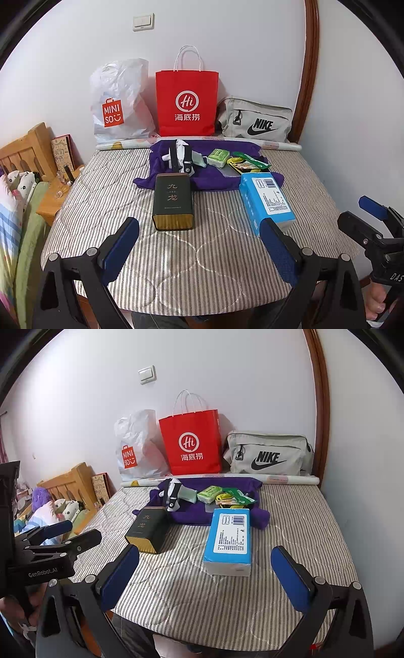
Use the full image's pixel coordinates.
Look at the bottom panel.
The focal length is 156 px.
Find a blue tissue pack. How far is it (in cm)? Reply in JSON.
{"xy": [230, 539], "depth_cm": 30.4}
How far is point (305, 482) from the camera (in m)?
0.514
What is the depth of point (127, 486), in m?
0.692
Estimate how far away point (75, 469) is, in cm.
78.2
